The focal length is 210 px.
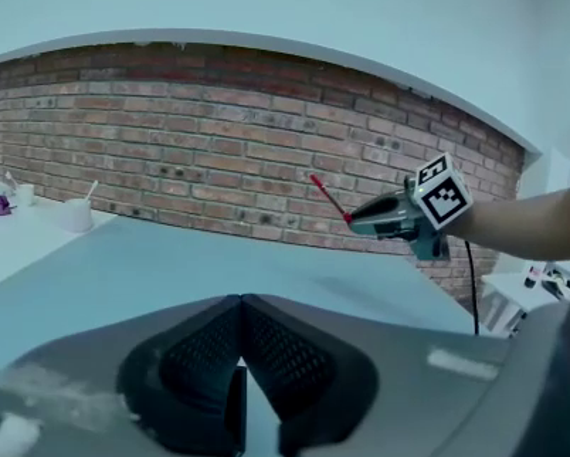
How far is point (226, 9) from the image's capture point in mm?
362

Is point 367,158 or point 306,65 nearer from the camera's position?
point 306,65

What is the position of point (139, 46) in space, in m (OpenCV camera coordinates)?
(-0.449, -0.592, 0.427)

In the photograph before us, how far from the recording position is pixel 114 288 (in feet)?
1.139

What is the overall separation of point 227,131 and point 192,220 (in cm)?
33.0

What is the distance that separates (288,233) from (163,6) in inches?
32.09

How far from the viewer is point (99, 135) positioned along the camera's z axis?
1.673ft

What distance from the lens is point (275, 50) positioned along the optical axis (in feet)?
1.583

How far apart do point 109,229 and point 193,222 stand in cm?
28.0

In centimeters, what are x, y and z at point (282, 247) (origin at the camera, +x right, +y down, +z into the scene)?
(-0.6, 6.4, 73.4)

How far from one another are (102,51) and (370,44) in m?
0.878

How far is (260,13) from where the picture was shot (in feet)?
1.263

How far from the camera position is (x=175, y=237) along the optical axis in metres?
0.605

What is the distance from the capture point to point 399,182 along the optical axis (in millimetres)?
759

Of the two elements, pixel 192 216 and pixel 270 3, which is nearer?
pixel 270 3

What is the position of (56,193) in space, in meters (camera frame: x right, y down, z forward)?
(-0.897, -0.095, 0.539)

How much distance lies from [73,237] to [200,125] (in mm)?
519

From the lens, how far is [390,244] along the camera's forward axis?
848 millimetres

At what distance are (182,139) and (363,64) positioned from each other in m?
0.605

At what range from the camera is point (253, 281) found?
0.526 m

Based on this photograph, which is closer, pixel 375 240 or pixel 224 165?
pixel 224 165
